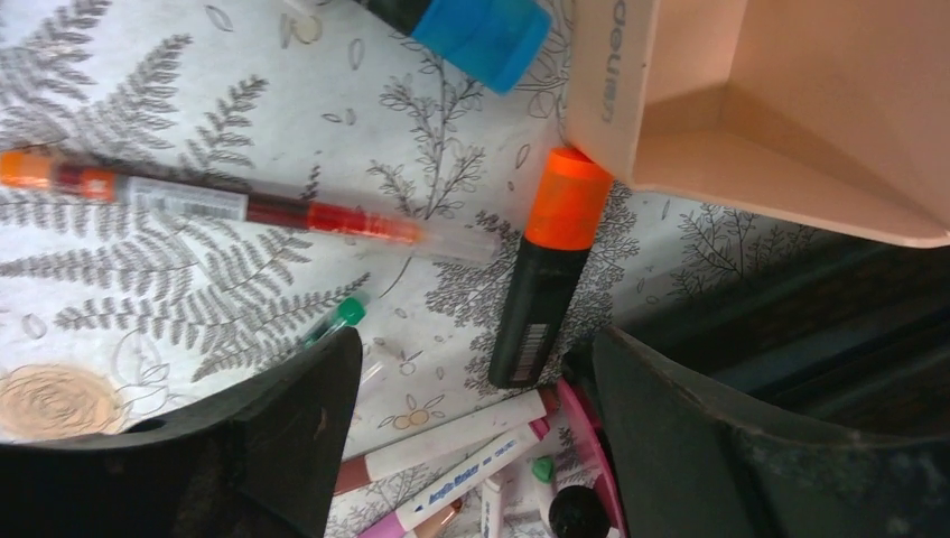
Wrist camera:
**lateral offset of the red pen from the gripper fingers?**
117 mm left.

